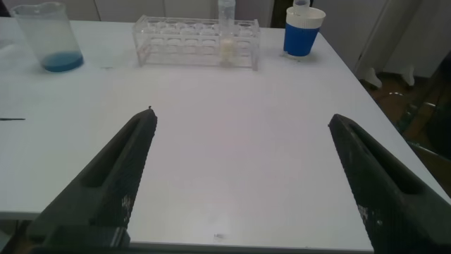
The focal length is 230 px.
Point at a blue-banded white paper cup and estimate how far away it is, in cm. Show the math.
Position in the image: (303, 25)
Edge pixels: (302, 56), (305, 15)
Size in the image = sqrt((305 - 302)^2 + (56 - 15)^2) = 41 px
True size ≈ 8.2 cm
Depth = focal length * true size / size in the image = 230 * 8.2 / 41 = 46.0 cm
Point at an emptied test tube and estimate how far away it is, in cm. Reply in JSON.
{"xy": [229, 30], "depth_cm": 43.4}
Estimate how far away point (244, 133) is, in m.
0.324
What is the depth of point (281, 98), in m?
0.390
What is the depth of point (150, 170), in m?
0.274
